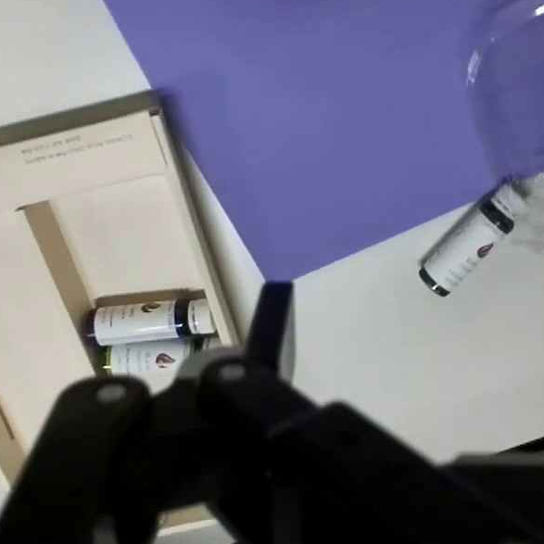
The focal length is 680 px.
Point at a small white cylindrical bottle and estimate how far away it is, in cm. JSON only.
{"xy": [465, 252], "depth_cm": 41.2}
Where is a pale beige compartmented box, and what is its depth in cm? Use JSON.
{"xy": [7, 176], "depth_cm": 37.9}
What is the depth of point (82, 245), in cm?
42.2
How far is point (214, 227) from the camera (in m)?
0.42
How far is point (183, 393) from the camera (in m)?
0.12
